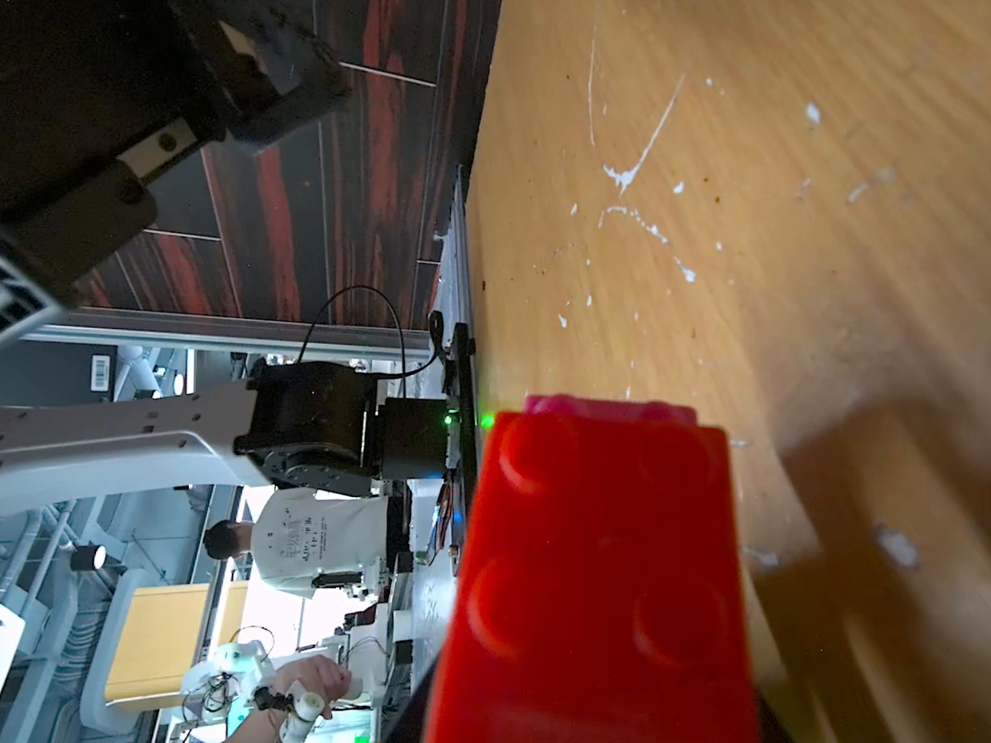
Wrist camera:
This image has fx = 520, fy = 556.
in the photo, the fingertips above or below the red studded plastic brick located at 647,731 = above
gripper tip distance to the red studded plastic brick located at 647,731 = 4.2 centimeters
